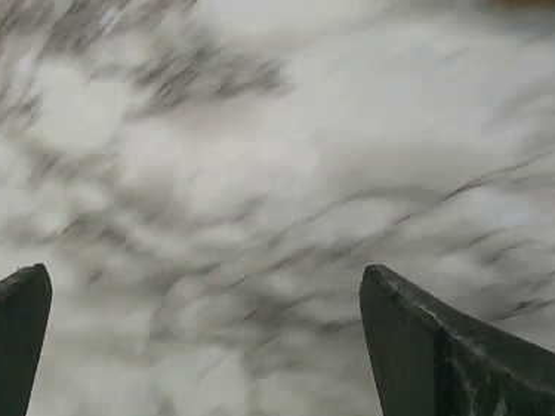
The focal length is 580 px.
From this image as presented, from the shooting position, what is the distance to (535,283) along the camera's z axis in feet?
0.617

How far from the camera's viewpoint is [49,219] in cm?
25.5

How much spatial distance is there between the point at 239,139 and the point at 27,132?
109mm

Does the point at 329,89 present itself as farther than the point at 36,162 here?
No

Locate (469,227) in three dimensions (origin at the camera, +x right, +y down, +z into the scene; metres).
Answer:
(0.062, 0.006, 0.195)

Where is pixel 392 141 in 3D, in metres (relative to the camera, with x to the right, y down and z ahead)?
(0.039, -0.023, 0.205)

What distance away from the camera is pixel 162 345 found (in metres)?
0.232

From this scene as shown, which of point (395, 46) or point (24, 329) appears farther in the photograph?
point (395, 46)

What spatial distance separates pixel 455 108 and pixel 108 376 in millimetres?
172

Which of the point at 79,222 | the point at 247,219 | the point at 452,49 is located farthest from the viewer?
the point at 79,222

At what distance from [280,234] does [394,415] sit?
0.101 m

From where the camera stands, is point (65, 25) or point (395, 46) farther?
point (65, 25)

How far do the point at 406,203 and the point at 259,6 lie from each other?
0.309 ft

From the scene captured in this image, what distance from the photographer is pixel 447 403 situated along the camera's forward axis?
95mm

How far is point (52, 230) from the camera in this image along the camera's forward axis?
254 mm

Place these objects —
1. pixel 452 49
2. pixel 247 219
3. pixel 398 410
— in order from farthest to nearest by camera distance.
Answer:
pixel 247 219
pixel 452 49
pixel 398 410

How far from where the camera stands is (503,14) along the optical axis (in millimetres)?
195

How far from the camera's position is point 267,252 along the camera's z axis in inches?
8.61

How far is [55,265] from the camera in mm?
253

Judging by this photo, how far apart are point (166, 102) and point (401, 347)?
0.510ft

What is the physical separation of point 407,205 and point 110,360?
0.138 m

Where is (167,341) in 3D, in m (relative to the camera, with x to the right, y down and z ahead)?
(-0.044, 0.054, 0.232)

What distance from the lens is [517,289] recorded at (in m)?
0.189
